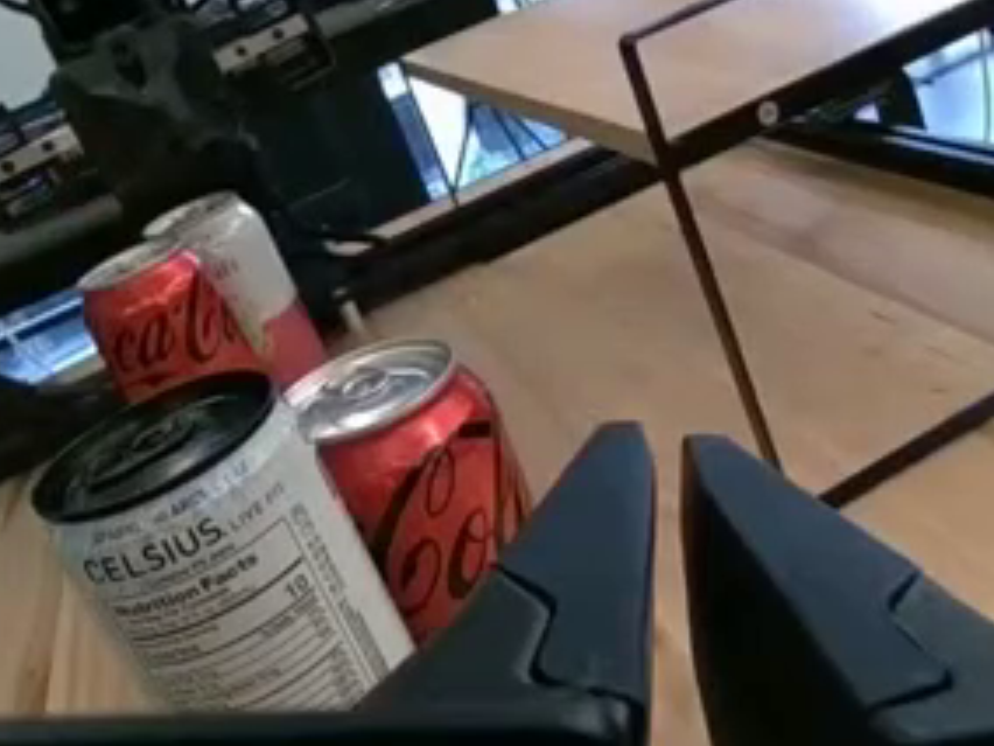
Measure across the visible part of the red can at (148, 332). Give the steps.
True size ≈ 6.3 cm
Edge pixels: (102, 356), (221, 297)
Size in the image = √((221 - 102)² + (356 - 297)²) = 133 px
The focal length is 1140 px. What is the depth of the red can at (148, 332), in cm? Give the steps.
Distance = focal length · true size / size in the image = 1140 · 6.3 / 133 = 54.0 cm
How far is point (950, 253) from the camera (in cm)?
54.5
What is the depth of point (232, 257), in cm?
60.4
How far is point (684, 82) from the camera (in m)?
0.403
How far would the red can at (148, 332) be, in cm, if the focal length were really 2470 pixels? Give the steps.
Distance = focal length · true size / size in the image = 2470 · 6.3 / 133 = 117.0 cm
